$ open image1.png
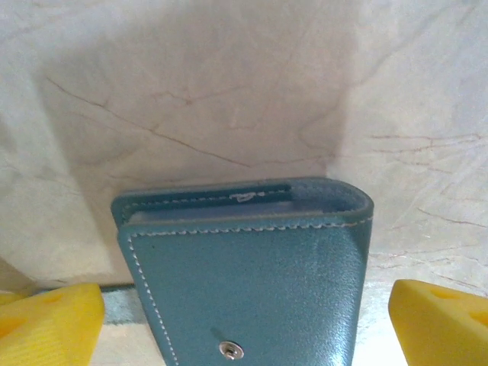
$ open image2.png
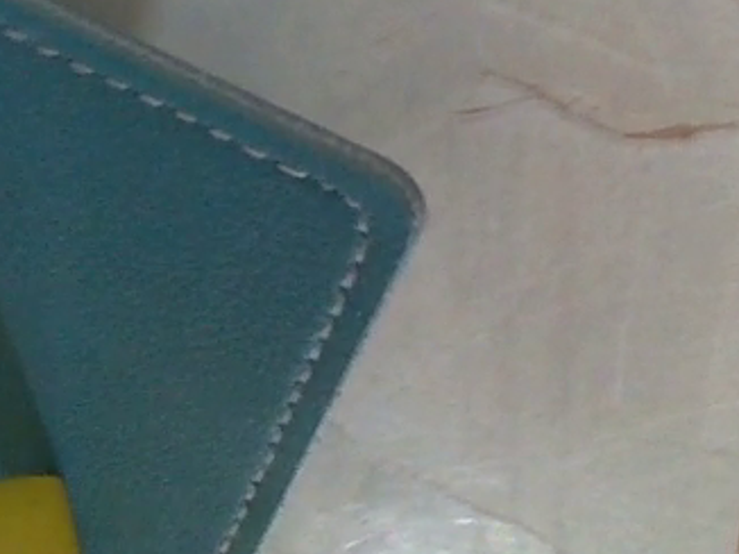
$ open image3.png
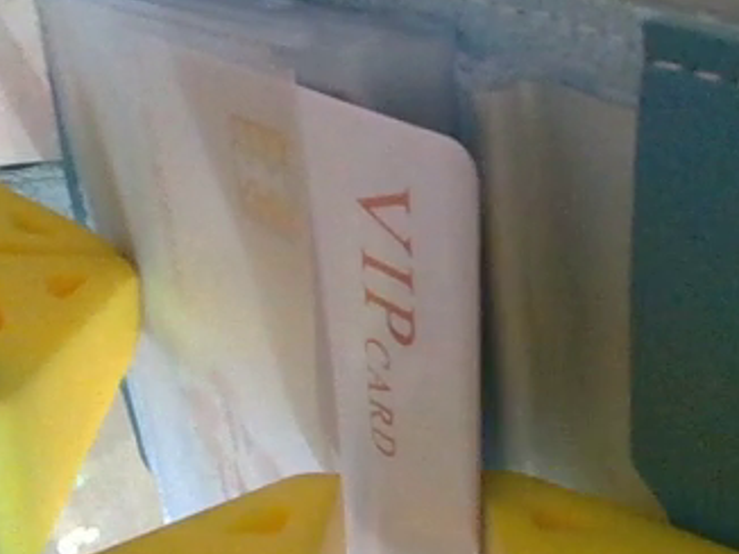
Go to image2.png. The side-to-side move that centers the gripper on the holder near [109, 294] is 27 mm left.
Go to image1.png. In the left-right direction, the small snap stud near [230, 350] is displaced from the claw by 5 mm left.
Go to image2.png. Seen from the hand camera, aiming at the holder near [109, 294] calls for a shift up.
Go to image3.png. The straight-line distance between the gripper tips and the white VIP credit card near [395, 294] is 29 mm.
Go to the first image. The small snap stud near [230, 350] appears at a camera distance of 106 mm.
